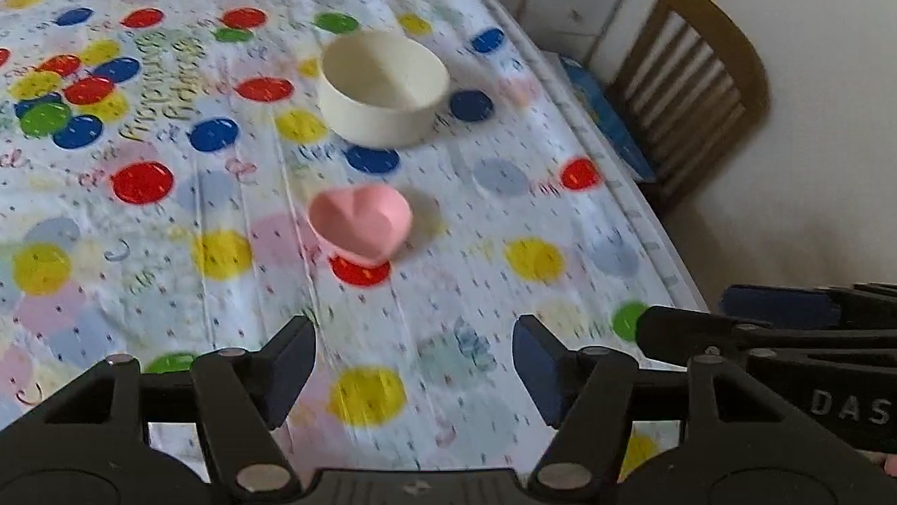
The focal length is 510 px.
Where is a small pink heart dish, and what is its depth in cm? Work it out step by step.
Location: (365, 225)
Edges: (323, 191), (401, 245)
Span in pixels = √((401 - 323)² + (245 - 191)²) = 95 px
Real span ≈ 7.0 cm
Distance = focal length · real span / span in pixels = 510 · 7.0 / 95 = 37.6 cm
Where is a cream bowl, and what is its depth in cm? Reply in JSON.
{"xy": [384, 85], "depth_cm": 48.1}
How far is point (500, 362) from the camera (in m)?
0.342
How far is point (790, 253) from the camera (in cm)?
85.2
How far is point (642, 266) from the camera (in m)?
0.420
